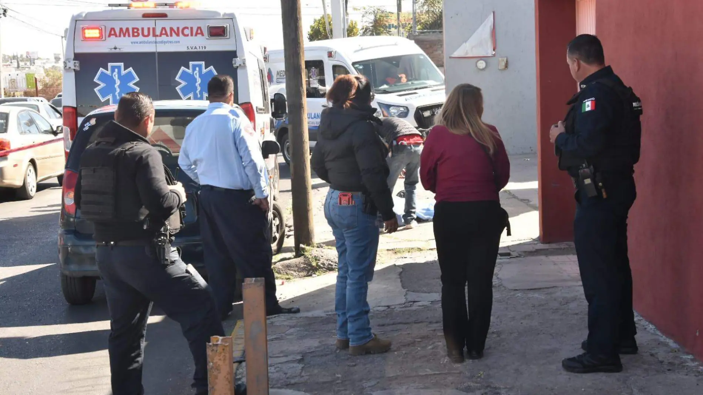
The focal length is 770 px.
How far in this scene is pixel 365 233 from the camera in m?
4.96

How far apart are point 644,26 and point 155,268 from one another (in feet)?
11.4

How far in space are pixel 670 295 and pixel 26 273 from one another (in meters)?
6.62

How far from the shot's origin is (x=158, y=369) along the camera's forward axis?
529 cm

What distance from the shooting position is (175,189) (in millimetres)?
4336

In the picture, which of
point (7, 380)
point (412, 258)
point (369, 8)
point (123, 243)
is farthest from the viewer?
point (369, 8)

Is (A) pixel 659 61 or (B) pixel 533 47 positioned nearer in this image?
(A) pixel 659 61

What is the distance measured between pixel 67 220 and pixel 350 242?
2876mm

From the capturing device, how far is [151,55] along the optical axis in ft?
32.9

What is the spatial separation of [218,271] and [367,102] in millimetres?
2086

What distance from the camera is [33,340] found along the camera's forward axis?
6086 millimetres

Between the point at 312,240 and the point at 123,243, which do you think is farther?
the point at 312,240

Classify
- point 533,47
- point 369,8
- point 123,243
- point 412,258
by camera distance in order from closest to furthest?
point 123,243 < point 412,258 < point 533,47 < point 369,8

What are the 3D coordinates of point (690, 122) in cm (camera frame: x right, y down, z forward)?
(194, -43, 442)

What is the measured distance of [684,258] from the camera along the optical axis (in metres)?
4.57

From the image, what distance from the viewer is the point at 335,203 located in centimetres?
500

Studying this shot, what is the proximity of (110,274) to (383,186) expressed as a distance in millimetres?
1714

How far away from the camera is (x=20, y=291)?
766 centimetres

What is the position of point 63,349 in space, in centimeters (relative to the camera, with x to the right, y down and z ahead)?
(-218, 115, 582)

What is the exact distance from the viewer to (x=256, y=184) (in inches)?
234

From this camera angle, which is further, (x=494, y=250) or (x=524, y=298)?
(x=524, y=298)

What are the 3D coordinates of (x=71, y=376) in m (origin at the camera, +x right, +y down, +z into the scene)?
(-1.91, 1.22, 5.24)

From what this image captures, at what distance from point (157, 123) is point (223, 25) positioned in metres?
3.21
